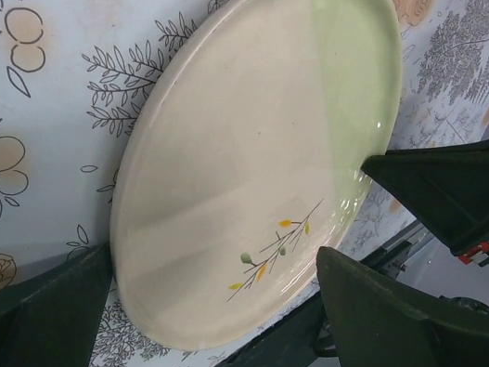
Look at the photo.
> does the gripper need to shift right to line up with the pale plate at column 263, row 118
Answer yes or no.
yes
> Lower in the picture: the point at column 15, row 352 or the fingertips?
the point at column 15, row 352
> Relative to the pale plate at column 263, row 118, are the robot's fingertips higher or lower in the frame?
lower
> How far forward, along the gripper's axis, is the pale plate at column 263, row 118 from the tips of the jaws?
6.0 cm
